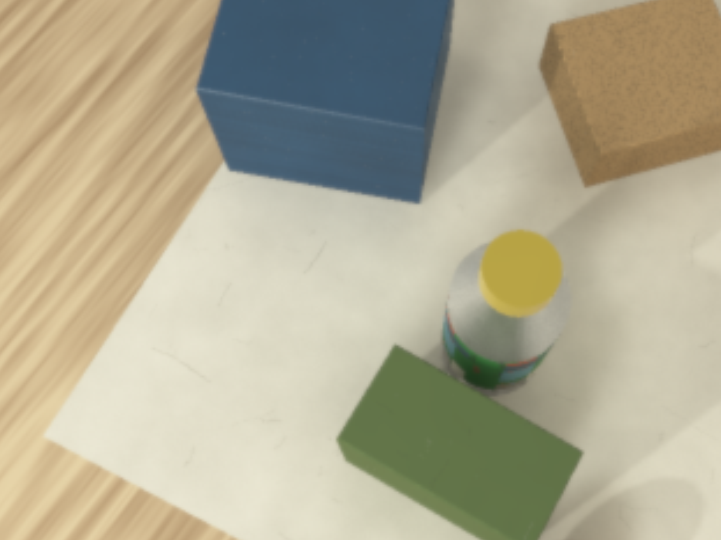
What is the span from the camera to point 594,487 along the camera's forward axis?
16.70 inches

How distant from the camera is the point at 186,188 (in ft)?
1.577

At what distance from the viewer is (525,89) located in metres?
0.492

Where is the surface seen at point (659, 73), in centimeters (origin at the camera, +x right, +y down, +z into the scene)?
(14.7, -9.7, 44.6)

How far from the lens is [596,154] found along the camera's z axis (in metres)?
0.439

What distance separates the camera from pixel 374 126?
401mm

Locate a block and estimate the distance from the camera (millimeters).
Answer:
[457, 453], 363 millimeters

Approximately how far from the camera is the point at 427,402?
0.370 m

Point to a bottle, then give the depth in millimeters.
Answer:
(504,311), 341 millimeters

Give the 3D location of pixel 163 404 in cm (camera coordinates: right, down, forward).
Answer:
(-9.0, 6.2, 44.6)

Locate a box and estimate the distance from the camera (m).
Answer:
(330,54), 0.407 m

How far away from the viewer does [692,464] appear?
0.425m

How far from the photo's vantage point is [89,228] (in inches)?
18.73
